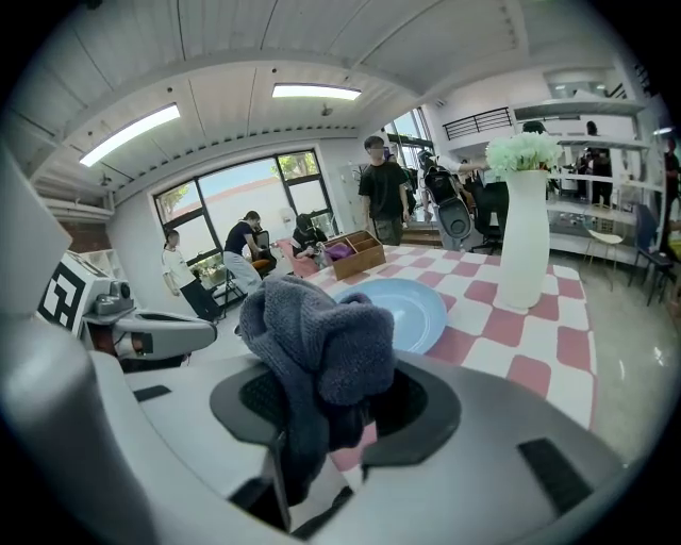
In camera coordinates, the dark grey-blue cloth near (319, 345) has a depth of 6.2 centimetres.
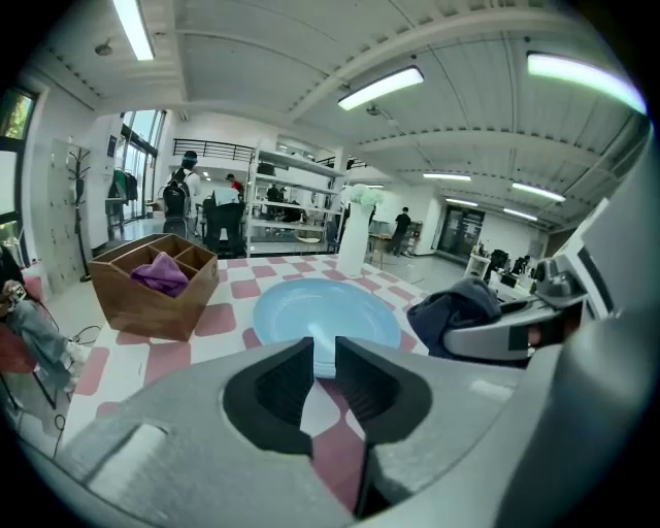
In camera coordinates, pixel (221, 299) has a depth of 27.8 centimetres.
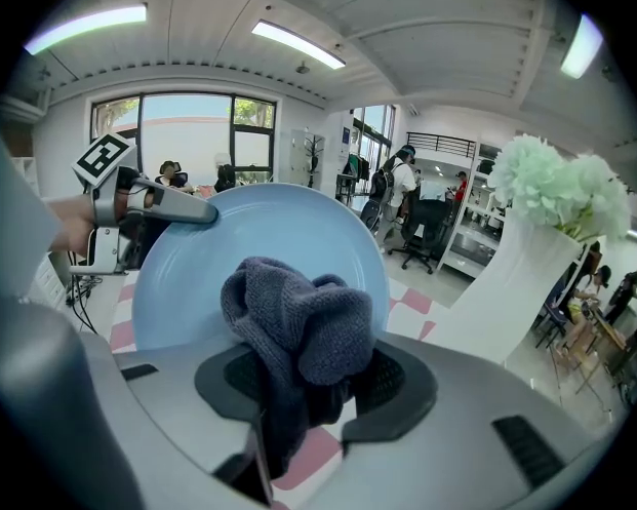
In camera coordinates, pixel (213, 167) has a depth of 228.5 centimetres.
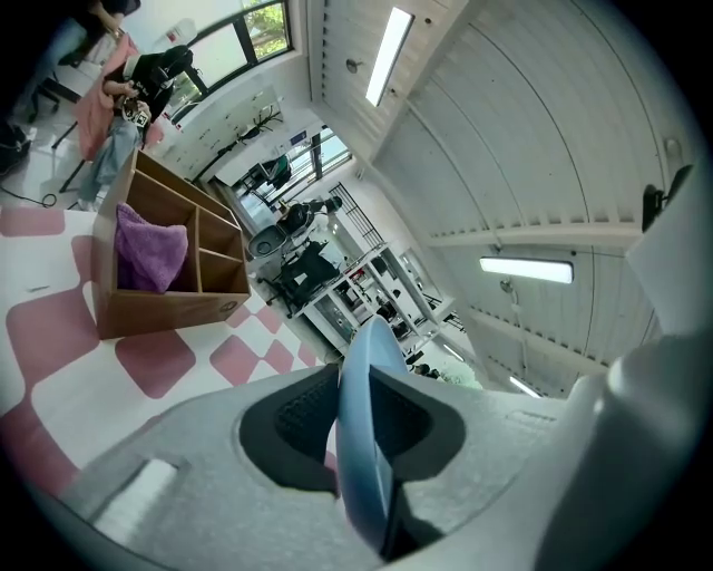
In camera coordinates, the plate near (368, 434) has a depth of 7.5 centimetres.
